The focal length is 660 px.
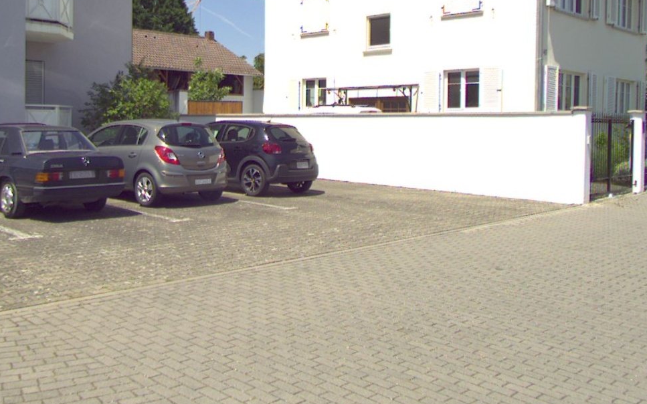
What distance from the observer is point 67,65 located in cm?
1701

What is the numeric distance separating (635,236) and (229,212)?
579cm

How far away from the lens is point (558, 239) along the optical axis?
960cm

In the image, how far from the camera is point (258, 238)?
27.9 ft

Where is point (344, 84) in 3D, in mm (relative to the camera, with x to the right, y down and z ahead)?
(654, -3895, 23083)

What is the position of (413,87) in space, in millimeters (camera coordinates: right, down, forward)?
(2724, -3446, 21286)

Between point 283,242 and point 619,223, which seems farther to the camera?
point 619,223

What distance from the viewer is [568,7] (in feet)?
65.5

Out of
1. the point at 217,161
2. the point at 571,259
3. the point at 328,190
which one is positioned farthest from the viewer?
the point at 328,190

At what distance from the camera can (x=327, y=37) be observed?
23.4 meters

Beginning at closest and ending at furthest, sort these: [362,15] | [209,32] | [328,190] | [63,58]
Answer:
[328,190] → [63,58] → [362,15] → [209,32]

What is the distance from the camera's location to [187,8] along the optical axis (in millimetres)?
70755

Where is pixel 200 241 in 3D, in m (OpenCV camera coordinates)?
(-1.52, 0.47, 8.05)

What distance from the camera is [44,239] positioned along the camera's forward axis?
7.81m

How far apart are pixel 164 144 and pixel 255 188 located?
3869 millimetres

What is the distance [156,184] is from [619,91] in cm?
1756

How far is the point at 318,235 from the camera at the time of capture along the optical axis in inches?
352

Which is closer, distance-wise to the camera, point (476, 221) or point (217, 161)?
point (476, 221)

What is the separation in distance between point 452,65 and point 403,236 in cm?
1246

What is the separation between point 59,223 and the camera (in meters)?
9.04

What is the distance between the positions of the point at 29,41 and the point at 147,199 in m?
7.85

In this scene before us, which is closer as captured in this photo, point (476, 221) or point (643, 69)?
point (476, 221)

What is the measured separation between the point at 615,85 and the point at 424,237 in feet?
53.8
